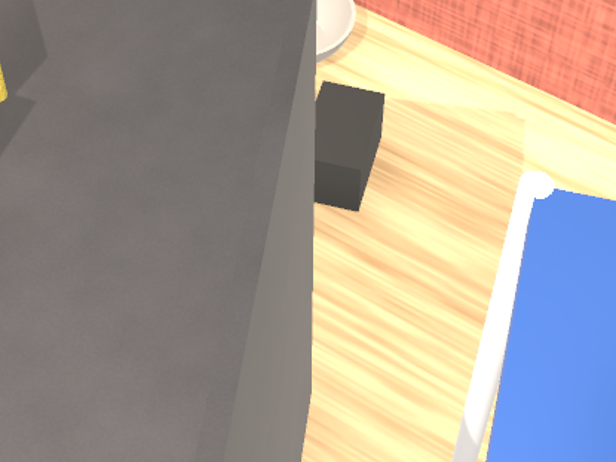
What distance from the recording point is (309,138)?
47.4 centimetres

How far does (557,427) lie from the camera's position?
0.371 meters

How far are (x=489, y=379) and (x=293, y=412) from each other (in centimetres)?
9.4

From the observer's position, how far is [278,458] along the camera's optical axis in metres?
0.505

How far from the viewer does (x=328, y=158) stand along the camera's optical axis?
0.735 metres

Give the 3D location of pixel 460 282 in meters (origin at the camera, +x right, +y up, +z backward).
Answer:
(0.095, -0.032, -0.735)

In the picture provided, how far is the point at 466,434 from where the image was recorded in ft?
1.915

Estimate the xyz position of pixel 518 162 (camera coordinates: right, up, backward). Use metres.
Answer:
(0.141, 0.046, -0.789)

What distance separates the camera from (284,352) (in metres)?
0.473

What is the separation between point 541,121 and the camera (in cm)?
81.0

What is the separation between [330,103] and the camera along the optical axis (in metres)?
0.760
